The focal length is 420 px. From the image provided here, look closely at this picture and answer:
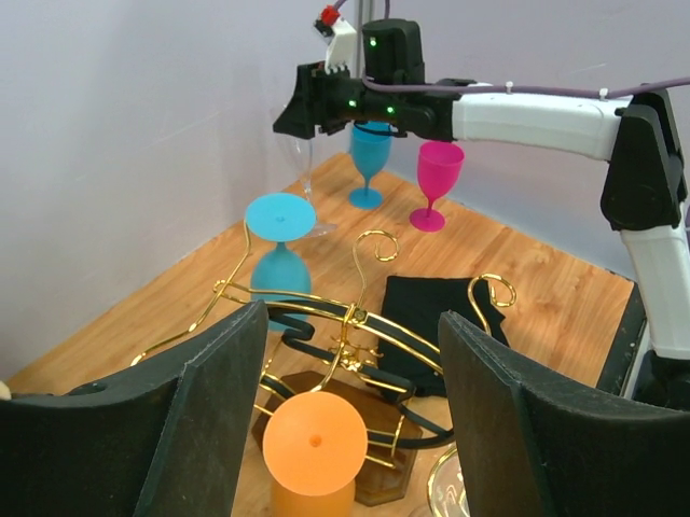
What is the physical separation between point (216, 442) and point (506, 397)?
66mm

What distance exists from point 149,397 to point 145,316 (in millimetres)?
709

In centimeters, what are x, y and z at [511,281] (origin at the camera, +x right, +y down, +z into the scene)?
(29.8, 3.6, 78.2)

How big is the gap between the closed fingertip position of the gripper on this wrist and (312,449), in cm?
19.5

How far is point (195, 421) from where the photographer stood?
8.5 cm

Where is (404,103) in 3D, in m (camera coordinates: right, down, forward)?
(0.067, -0.200, 0.531)

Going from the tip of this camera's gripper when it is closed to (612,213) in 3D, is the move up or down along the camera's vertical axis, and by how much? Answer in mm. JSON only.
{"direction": "up", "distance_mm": 70}

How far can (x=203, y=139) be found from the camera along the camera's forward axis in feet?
2.311

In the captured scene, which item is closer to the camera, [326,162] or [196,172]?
[196,172]

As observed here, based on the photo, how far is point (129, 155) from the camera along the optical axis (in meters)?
0.611

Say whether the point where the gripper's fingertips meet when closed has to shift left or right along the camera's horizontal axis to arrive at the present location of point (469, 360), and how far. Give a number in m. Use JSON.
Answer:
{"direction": "right", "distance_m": 0.031}

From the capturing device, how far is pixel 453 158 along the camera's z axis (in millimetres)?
783

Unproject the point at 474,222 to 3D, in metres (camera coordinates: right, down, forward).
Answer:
(0.262, -0.085, 0.897)

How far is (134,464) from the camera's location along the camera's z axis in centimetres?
6.2

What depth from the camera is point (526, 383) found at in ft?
0.267

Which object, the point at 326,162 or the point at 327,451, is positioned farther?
the point at 326,162

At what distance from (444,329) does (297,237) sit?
0.323 m

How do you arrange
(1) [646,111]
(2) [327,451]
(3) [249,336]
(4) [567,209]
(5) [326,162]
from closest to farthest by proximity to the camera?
(3) [249,336], (2) [327,451], (1) [646,111], (4) [567,209], (5) [326,162]

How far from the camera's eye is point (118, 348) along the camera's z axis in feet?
2.151

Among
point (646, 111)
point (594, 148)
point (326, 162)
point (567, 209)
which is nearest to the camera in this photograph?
point (646, 111)

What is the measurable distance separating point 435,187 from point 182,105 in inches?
17.91

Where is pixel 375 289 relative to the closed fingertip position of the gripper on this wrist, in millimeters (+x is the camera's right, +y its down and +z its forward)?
(44, 30, 609)

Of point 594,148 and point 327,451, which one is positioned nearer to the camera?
point 327,451

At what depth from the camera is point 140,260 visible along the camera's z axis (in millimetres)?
715

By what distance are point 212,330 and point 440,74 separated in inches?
34.21

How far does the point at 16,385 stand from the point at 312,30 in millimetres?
766

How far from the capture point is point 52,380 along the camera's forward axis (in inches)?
24.18
